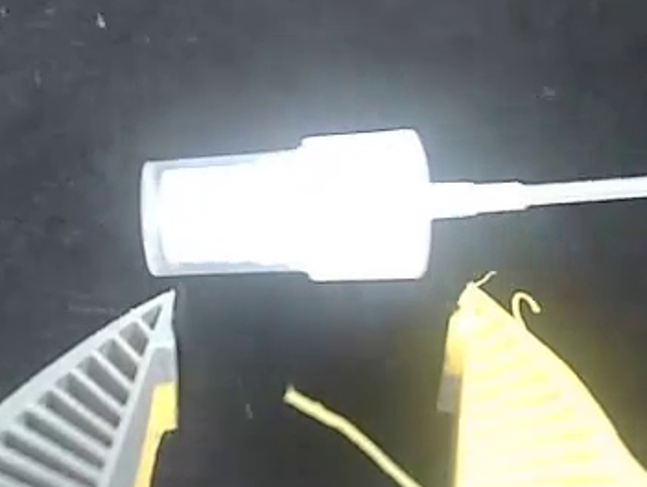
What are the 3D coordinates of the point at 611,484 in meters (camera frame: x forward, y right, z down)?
(0.093, 0.031, 0.026)

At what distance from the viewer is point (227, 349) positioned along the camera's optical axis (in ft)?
0.518

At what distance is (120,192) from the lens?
149 millimetres

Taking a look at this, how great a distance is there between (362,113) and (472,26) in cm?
2.3

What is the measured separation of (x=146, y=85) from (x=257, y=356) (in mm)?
54

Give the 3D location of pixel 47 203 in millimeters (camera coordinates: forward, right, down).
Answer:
(149, -50, -7)

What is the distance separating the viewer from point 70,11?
0.456 feet

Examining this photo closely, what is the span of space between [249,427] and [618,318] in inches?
2.83

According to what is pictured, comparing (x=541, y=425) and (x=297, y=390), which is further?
(x=297, y=390)

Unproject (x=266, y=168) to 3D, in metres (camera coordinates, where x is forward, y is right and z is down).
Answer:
(0.142, -0.010, -0.013)

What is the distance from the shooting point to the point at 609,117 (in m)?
0.147

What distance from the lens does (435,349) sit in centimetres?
15.9

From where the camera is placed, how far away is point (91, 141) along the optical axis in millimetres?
146

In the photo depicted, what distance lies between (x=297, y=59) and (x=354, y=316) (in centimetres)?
4.8

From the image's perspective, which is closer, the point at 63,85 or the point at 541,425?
the point at 541,425

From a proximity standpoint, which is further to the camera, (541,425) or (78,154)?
(78,154)

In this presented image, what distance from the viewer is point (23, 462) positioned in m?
0.094

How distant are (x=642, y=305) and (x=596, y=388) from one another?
0.059 ft

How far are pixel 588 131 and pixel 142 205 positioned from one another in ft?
0.260

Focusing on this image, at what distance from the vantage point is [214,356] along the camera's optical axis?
0.158 meters

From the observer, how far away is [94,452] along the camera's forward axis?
99 millimetres
